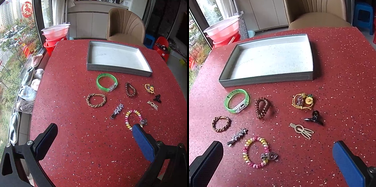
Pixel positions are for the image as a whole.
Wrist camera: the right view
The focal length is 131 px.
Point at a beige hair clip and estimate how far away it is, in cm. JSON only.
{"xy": [301, 130], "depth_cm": 28.1}
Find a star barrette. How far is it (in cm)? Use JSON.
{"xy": [237, 137], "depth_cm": 30.1}
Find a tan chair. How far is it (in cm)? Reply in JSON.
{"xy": [313, 0], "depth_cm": 83.7}
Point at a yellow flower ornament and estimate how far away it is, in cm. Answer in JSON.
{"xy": [302, 101], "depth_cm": 31.4}
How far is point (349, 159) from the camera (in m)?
0.077
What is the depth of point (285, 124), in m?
0.300
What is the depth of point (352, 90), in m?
0.309
